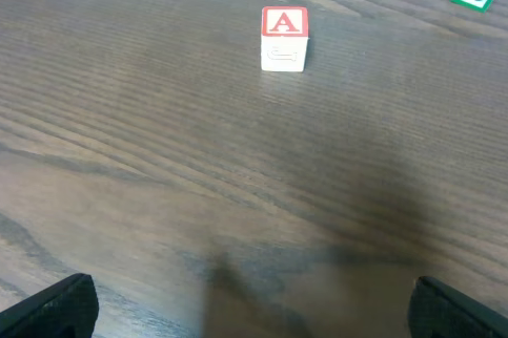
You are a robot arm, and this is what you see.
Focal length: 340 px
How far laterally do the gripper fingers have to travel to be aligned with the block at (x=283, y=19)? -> 0.9 in right to line up with the block at (x=283, y=19).
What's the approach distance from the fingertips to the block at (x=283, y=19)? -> 6.8 in.
